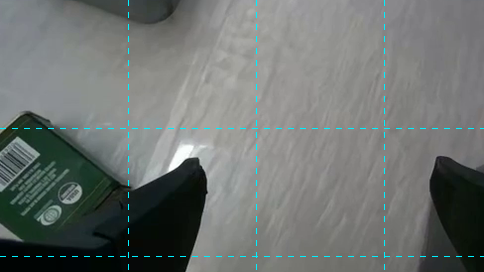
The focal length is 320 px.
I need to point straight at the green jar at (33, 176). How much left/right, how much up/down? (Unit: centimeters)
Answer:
left 17.9 cm and down 5.1 cm
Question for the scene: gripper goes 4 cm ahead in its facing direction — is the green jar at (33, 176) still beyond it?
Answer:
yes
